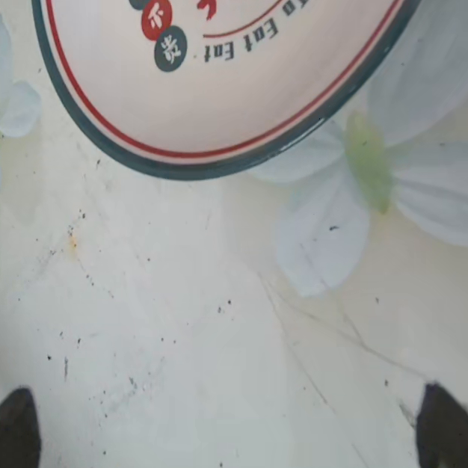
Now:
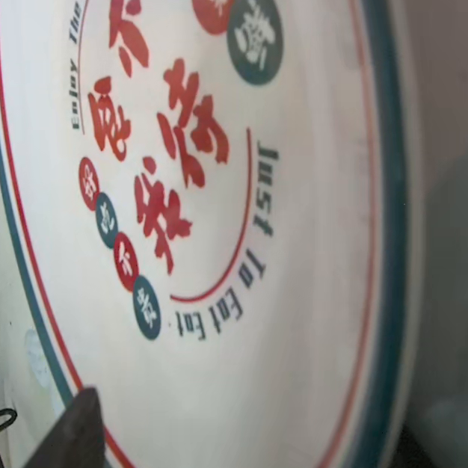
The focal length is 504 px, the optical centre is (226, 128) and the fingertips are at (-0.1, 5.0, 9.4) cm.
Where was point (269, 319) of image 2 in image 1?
[303, 33]
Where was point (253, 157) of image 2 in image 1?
out of view
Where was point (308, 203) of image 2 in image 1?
out of view
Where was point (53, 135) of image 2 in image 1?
out of view
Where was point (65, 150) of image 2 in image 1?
out of view
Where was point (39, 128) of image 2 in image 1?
out of view
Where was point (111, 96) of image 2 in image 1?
out of view
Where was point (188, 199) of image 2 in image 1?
out of view
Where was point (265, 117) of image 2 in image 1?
out of view
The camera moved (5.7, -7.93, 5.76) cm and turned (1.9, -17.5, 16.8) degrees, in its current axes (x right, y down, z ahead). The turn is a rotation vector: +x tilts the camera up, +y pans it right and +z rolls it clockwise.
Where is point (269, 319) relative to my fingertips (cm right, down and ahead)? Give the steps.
Match in image 1: (303, 33)
Lens distortion: small
Corrected for the turn = (303, 33) rotated by (-1.9, 17.5, -16.8) degrees = (438, -1)
Disparity in y = -1 - 319 = -320 px
Pixels from centre = -1 - 128 = -129 px
Depth = (focal length * move down - pixels from centre * move ahead) / disparity = (504 * (-7.93) - (-129) * 5.76) / (-320) = (-3996.72 - (-743.04)) / (-320) = -3253.68 / (-320) = 10.2 cm
Right of the camera: about 0.9 cm
Down from the camera: about 3.6 cm
Offset = (right, down, depth) - fingertips = (0.9, 3.6, 10.2) - (-0.1, 5.0, 9.4) = (1.0, -1.4, 0.8) cm
Would closing now pinch that exact spot? maybe
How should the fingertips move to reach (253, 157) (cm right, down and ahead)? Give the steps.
Match in image 1: out of view, so can't triangulate
Depth: about 10.3 cm
Right of the camera = (x - centre x) * depth / focal length = (253 - 226) * 10.3 / 504 = 0.6 cm
Down from the camera = (y - centre y) * depth / focal length = (157 - 128) * 10.3 / 504 = 0.6 cm
Offset = (right, down, depth) - fingertips = (0.6, 0.6, 10.3) - (-0.1, 5.0, 9.4) = (0.7, -4.4, 0.9) cm
Would closing now pinch that exact spot? no
